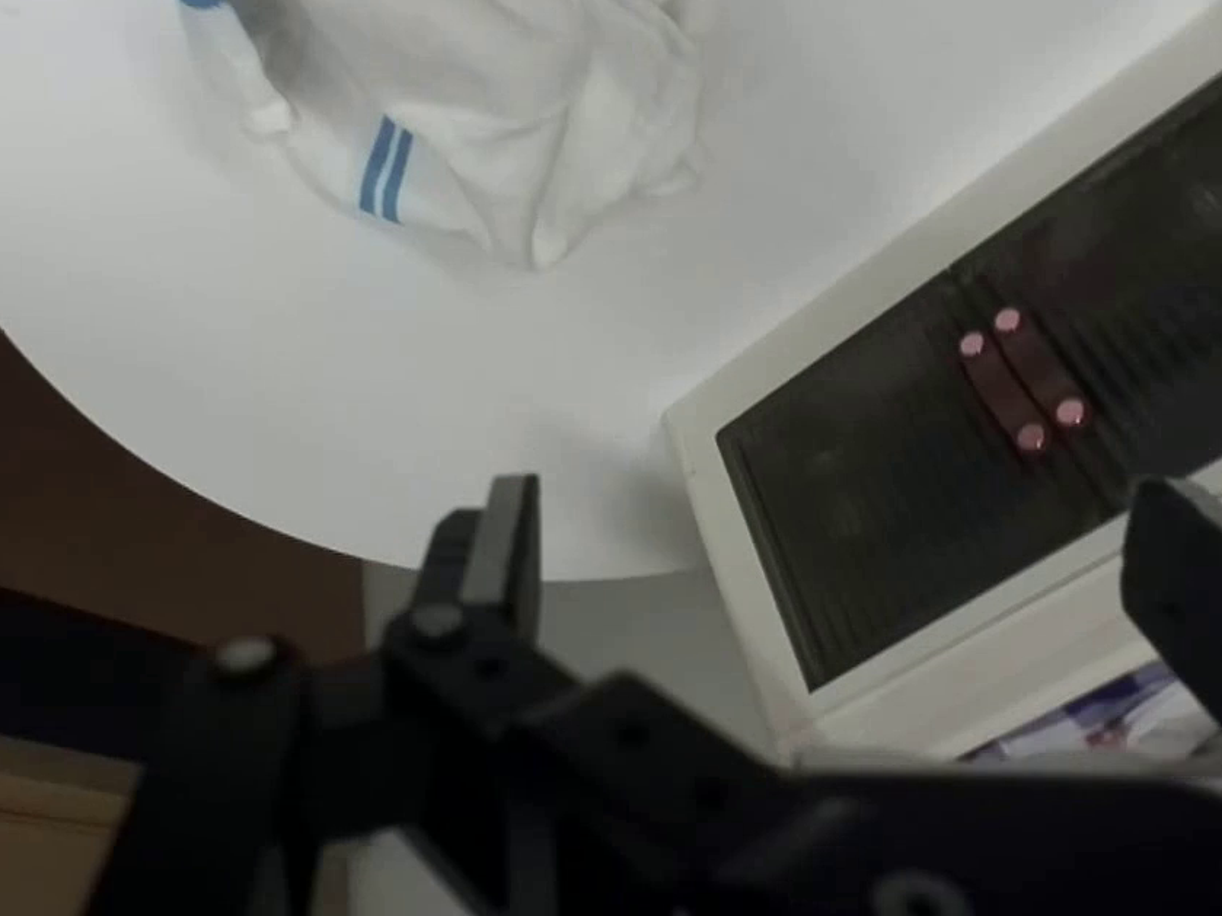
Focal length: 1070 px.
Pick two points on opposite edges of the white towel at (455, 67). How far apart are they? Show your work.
True size ~ 22.4 cm
Endpoints: (201, 67), (698, 67)
Apparent size = 698 - 201 = 497 px
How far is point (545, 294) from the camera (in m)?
0.71
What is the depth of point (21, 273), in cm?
62.4
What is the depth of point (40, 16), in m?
0.52
